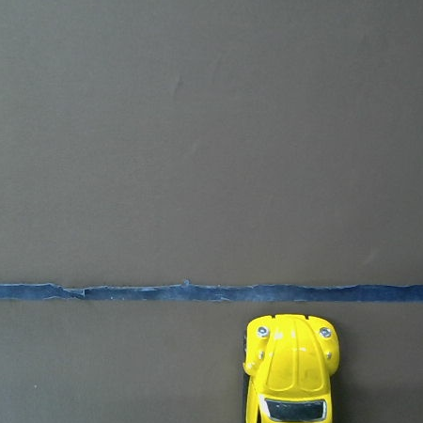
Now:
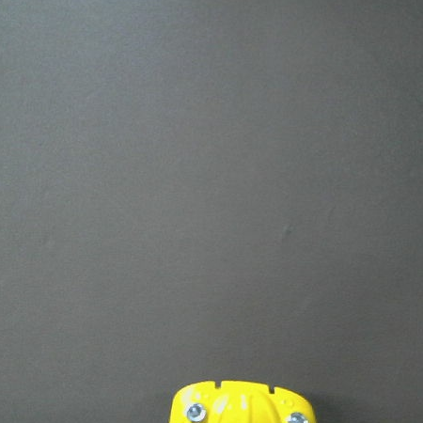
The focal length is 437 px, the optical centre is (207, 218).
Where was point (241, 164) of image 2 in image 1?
[135, 17]
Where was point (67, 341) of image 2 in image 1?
[0, 183]
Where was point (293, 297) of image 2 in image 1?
[187, 140]
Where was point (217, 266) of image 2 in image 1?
[120, 115]
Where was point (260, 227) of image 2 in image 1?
[156, 78]
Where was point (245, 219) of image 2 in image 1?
[142, 72]
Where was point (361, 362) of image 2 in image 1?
[243, 192]
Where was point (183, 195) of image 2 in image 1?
[85, 50]
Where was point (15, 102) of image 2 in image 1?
out of view
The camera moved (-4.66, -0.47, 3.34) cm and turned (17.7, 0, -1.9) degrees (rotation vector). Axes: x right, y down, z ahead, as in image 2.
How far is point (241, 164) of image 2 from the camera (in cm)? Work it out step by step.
In image 1: (135, 17)
Lens distortion: small
With the camera's turn undone = (135, 17) rotated by (-17.7, 0, 1.9) degrees = (145, 162)
Parallax in x = 145 - 241 = -96 px
Pixels from centre = 145 - 207 = -62 px
Depth = (focal length × move right - pixels from centre × move ahead) / parallax = (437 × (-4.66) - (-62) × 3.34) / (-96) = (-2036.42 - (-207.08)) / (-96) = -1829.34 / (-96) = 19.1 cm
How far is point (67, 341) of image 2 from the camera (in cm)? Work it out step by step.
In image 1: (0, 183)
Lens distortion: small
With the camera's turn undone = (0, 183) rotated by (-17.7, 0, 1.9) degrees = (-5, 313)
Parallax in x = -5 - 67 = -72 px
Pixels from centre = -5 - 207 = -212 px
Depth = (focal length × move right - pixels from centre × move ahead) / parallax = (437 × (-4.66) - (-212) × 3.34) / (-72) = (-2036.42 - (-708.08)) / (-72) = -1328.34 / (-72) = 18.4 cm
